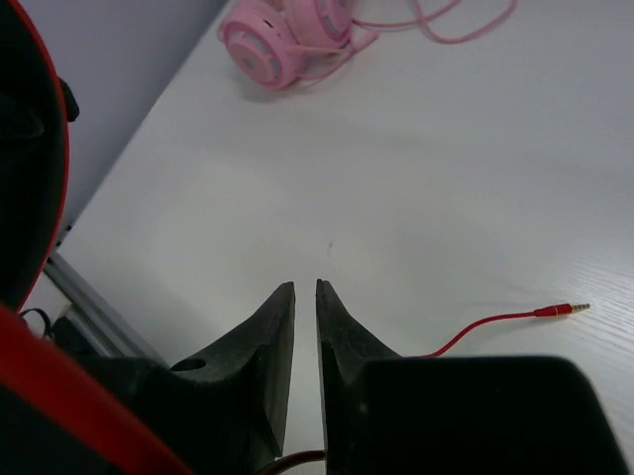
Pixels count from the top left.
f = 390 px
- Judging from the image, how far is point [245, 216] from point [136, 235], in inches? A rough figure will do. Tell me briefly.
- Estimated: 7 inches.
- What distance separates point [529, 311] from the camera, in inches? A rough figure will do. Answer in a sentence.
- The camera is 11 inches from point [529, 311].
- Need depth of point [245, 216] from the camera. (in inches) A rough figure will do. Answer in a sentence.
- That's 17 inches.
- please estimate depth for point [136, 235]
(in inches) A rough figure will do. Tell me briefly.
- Roughly 20 inches from the viewpoint.
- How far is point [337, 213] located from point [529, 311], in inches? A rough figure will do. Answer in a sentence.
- The distance is about 7 inches.
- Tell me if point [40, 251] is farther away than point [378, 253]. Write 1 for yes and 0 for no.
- 0
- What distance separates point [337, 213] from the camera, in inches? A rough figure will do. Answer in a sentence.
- It's roughly 15 inches from the lens.
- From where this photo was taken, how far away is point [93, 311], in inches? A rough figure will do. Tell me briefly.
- 19 inches or so.
